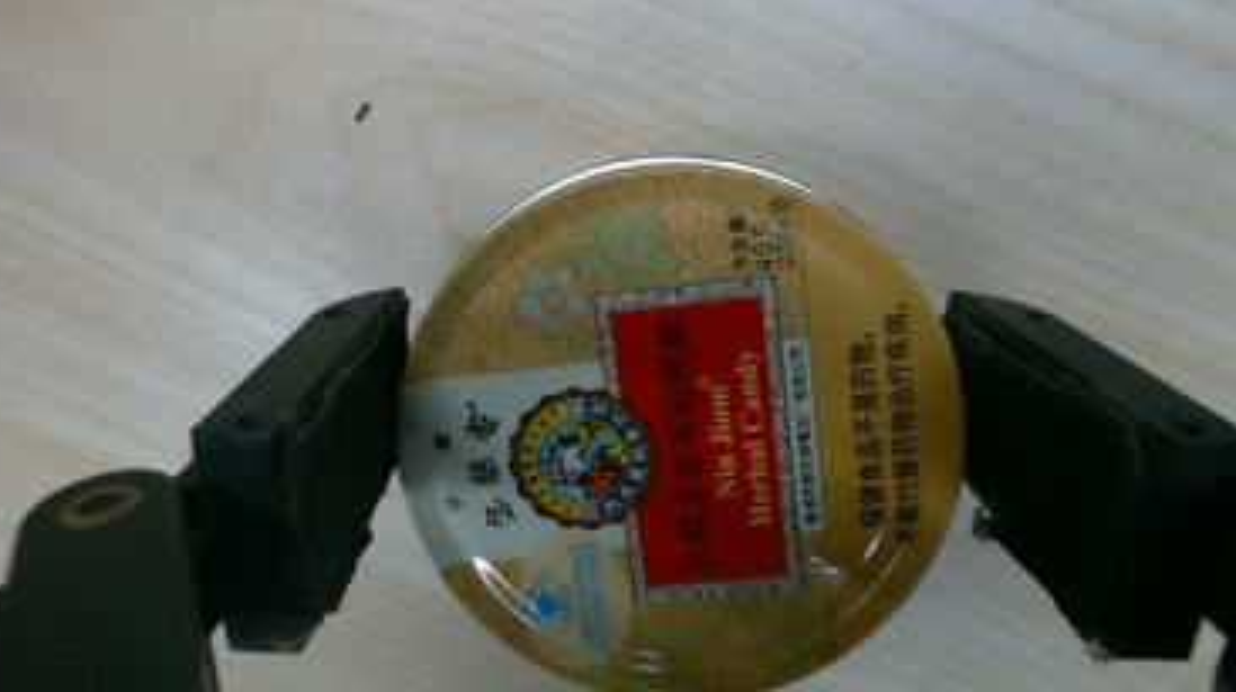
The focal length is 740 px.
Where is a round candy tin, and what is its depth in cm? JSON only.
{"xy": [680, 433], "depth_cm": 7.4}
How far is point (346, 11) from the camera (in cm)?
10.5
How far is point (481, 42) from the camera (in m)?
0.105
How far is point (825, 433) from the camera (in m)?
0.073
